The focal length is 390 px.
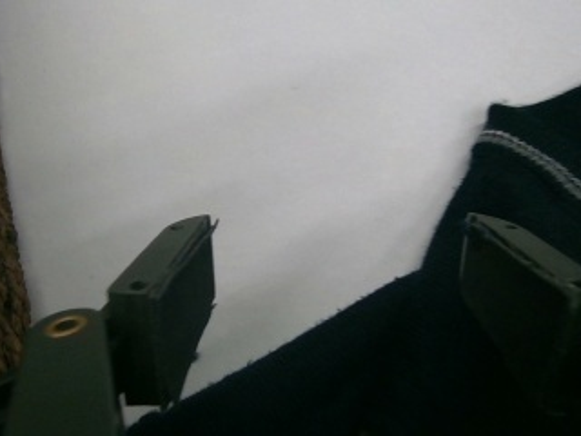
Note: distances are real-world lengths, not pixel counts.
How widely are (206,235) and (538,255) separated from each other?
70mm

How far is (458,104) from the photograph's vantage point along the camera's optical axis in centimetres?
16.9

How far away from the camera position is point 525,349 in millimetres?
73

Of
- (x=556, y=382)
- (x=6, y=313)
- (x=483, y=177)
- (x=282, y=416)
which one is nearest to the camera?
(x=556, y=382)

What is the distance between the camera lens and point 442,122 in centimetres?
16.4

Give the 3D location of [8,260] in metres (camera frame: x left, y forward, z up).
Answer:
(0.090, 0.125, -0.014)

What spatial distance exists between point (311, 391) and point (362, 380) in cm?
1.3

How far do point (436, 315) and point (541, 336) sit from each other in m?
0.036

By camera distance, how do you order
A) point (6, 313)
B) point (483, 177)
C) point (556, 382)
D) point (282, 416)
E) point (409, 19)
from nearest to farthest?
1. point (556, 382)
2. point (282, 416)
3. point (6, 313)
4. point (483, 177)
5. point (409, 19)

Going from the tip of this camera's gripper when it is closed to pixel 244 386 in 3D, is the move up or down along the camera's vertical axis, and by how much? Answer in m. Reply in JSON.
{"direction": "down", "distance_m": 0.034}

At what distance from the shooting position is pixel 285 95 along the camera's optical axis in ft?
0.554

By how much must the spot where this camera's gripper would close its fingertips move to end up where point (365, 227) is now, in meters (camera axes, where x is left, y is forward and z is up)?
(-0.015, 0.031, 0.003)

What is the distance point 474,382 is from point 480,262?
1.22 inches

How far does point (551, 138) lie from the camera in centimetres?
15.1

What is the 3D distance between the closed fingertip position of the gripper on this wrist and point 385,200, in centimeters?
4.5

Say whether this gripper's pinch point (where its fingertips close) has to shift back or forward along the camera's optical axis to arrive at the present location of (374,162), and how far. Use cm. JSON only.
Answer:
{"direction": "forward", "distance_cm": 4.3}

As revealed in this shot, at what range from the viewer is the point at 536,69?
17.8 cm

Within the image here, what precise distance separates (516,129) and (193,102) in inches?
5.22

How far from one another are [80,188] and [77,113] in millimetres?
36

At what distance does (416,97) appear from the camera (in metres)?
0.170

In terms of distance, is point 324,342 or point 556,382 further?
point 324,342

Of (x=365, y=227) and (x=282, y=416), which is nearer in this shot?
(x=282, y=416)

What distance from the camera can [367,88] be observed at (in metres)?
0.172

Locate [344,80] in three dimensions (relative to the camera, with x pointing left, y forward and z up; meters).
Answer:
(-0.024, 0.173, 0.061)

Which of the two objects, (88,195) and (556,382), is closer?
(556,382)

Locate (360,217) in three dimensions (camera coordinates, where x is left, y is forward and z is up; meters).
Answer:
(-0.026, 0.145, 0.000)

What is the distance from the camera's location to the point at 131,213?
0.145 metres
